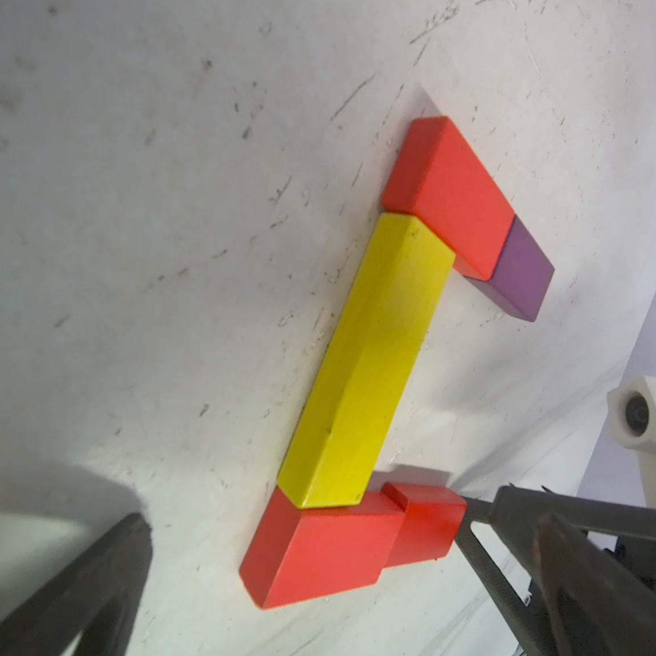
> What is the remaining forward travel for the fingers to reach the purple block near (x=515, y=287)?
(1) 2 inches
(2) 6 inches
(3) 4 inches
(3) 4 inches
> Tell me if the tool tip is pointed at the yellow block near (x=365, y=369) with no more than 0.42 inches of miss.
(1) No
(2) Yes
(1) No
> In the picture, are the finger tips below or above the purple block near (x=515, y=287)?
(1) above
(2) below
(2) below
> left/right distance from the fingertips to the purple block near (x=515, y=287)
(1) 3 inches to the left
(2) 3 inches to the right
(2) 3 inches to the right
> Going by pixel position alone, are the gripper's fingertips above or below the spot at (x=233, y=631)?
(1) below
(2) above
(2) above
